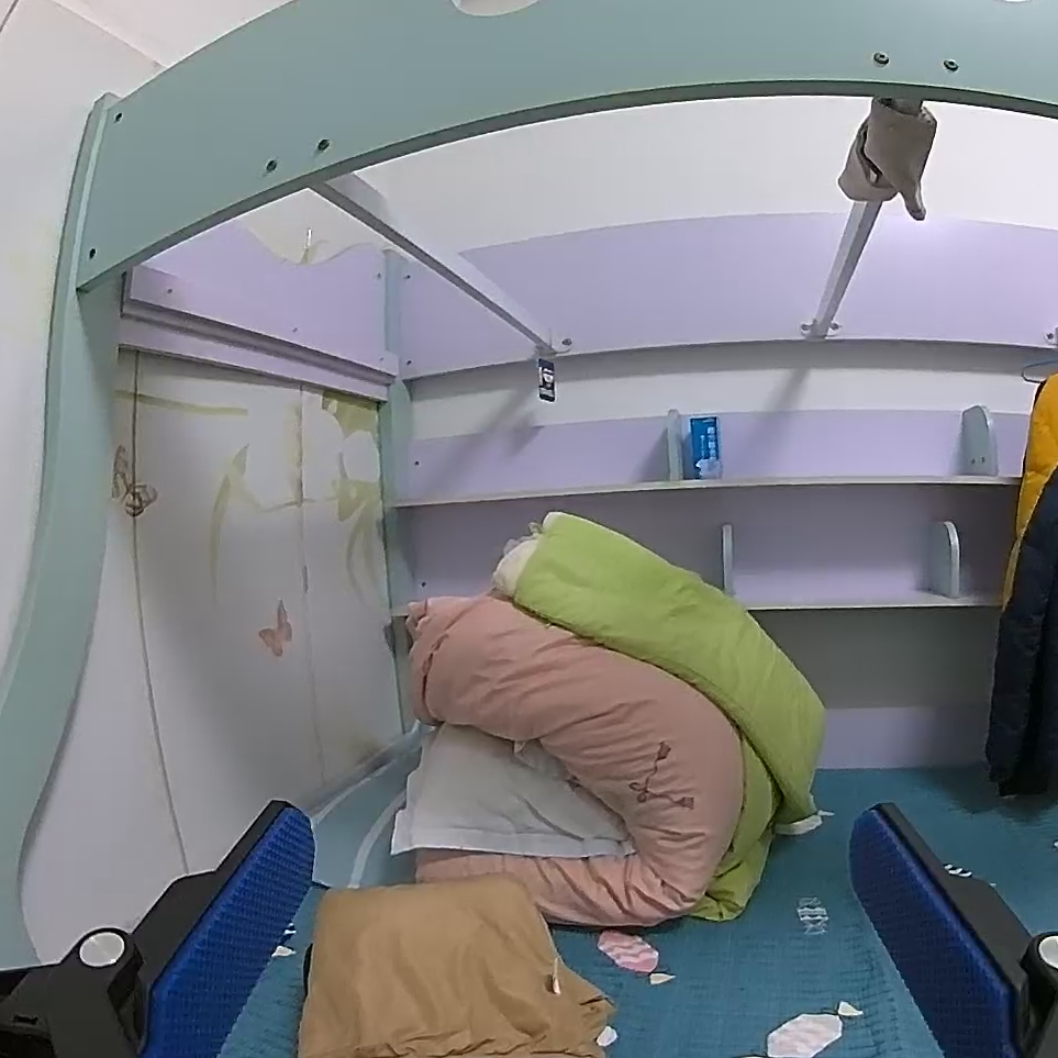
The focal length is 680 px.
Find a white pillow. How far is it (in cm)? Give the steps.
Pixel: (494, 813)
Edges: (511, 855), (514, 744)
Size in pixels = sqrt((514 - 511)**2 + (855 - 744)**2) = 111 px
Real size ~ 16.5 cm
Distance = focal length * real size / size in pixels = 680 * 16.5 / 111 = 101.1 cm
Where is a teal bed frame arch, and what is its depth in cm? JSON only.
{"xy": [691, 55], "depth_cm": 39.5}
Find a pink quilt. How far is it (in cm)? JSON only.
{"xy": [582, 744], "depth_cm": 92.0}
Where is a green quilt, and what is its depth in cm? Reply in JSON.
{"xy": [667, 627], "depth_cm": 101.8}
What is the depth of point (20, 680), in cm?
57.7
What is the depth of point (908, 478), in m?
1.202
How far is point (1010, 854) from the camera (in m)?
0.937
